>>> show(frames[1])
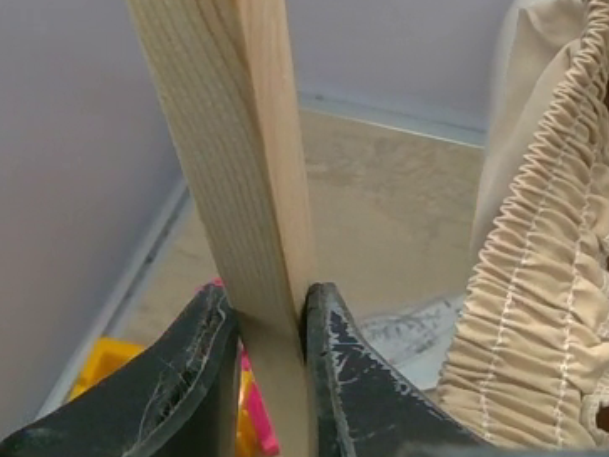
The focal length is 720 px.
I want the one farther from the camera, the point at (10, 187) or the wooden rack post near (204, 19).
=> The point at (10, 187).
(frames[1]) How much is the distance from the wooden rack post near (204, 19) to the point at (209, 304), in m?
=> 0.054 metres.
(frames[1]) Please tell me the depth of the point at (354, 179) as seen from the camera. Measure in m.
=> 0.702 metres.
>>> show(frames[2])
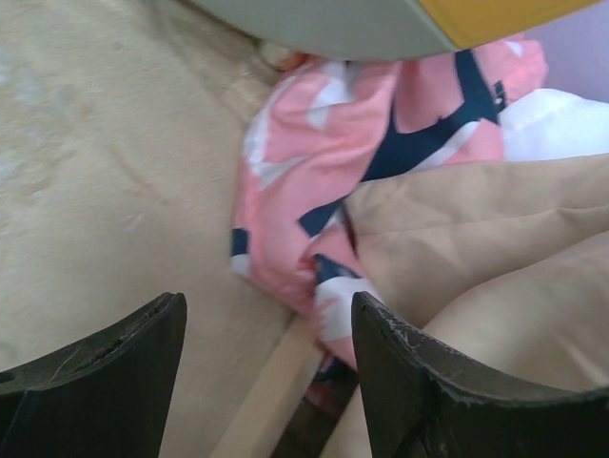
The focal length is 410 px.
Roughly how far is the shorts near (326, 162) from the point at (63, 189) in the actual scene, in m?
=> 0.107 metres.
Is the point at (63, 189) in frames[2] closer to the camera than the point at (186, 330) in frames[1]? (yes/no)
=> No.
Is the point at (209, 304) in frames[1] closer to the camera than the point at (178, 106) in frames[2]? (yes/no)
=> Yes.
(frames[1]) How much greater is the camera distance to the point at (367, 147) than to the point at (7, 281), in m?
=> 0.171 metres.
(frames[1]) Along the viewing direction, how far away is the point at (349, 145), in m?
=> 0.728 metres.
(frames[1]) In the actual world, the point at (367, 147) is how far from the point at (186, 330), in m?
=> 0.624 metres.
